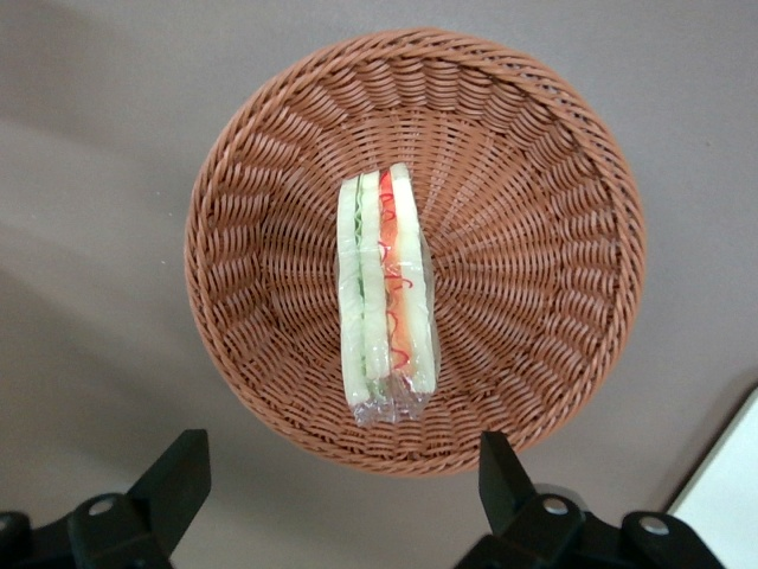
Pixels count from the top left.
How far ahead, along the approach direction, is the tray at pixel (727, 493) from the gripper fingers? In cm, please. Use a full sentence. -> In the gripper's forward direction, the gap from the tips to the tray at pixel (727, 493) measures 19.8 cm.
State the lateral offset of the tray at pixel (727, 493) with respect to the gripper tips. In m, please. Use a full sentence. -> The sideways correction needed to align the end effector with the tray at pixel (727, 493) is 0.305 m to the right.
